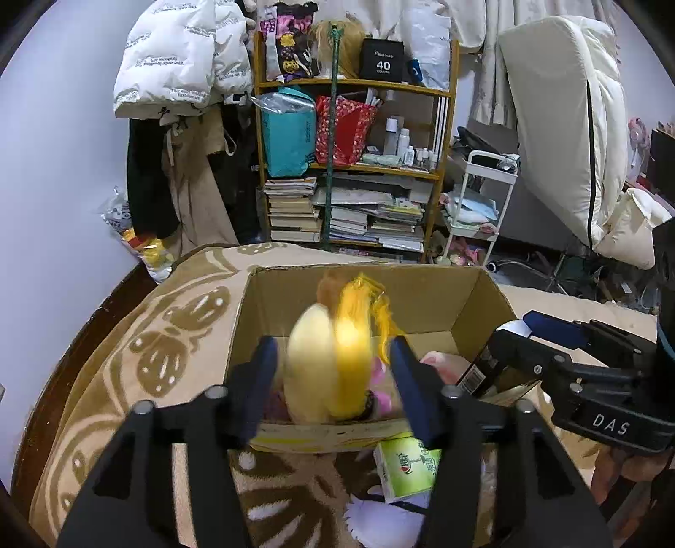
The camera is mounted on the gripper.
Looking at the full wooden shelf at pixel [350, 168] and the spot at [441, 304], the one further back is the full wooden shelf at pixel [350, 168].
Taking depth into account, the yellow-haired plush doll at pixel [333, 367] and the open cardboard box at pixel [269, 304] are 14.8 centimetres apart.
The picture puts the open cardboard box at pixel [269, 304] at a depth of 26.2 centimetres.
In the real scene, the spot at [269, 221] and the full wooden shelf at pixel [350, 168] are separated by 39.7 centimetres, point to point.
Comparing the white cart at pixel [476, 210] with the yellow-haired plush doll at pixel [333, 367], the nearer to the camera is the yellow-haired plush doll.
